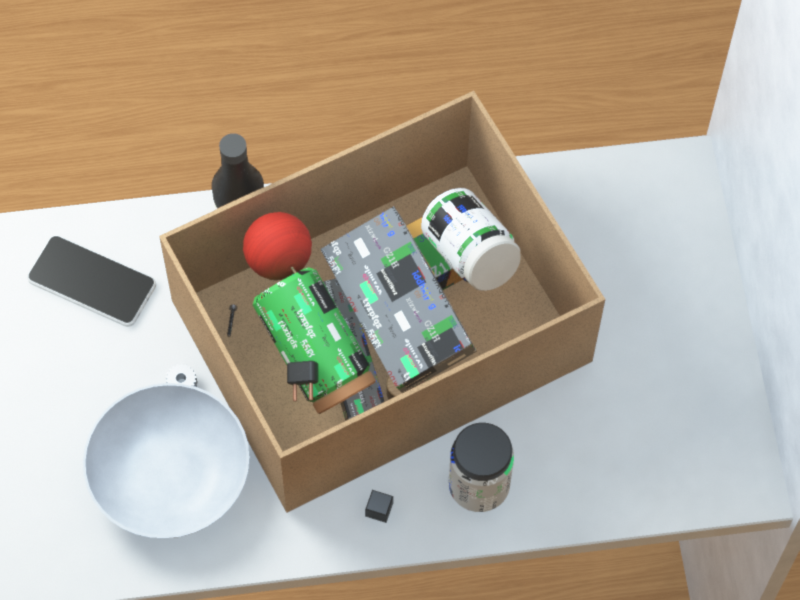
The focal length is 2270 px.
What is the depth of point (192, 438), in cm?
259.3
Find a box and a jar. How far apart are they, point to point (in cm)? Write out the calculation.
Box: pixel (398, 300), depth ≈ 253.7 cm
Jar: pixel (481, 467), depth ≈ 246.8 cm
Difference across the image ≈ 20.3 cm
Depth difference = 253.7 - 246.8 = 6.9 cm
Distance = sqrt(difference across the image^2 + depth difference^2) = sqrt(20.3^2 + 6.9^2) = 21.4 cm
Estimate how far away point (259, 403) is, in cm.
261.4
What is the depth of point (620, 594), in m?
3.29
